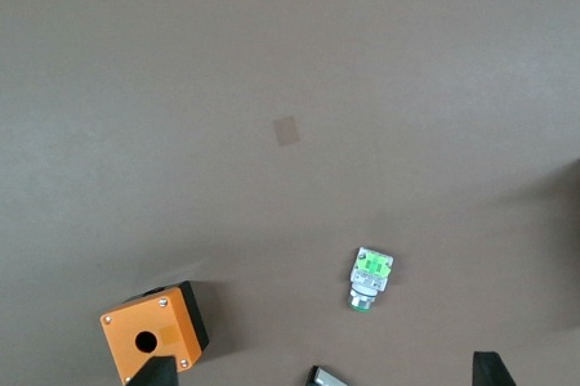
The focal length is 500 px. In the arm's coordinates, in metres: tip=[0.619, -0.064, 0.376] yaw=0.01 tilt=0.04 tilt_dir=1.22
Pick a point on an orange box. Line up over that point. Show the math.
Orange box: at (159, 322)
Where the gripper would land: (346, 216)
Gap right in the image ≈ -0.184 m
Gap up in the image ≈ -0.092 m
Image right, in the arm's axes = (cos(yaw), sin(yaw)) = (cos(0.01), sin(0.01)) = (1.000, 0.010)
Image up, in the arm's axes = (-sin(yaw), cos(yaw)) = (-0.010, 1.000)
Move = gap right × image right + gap up × image up = -0.184 × (1.000, 0.010) + (-0.092) × (-0.010, 1.000) = (-0.183, -0.094) m
Goal = tip + move = (0.619, -0.064) + (-0.183, -0.094) = (0.436, -0.158) m
Distance to move = √((-0.183)² + (-0.094)²) = 0.206 m
Lined up to begin with (within 0.02 m)? 0.206 ≥ 0.02, so no
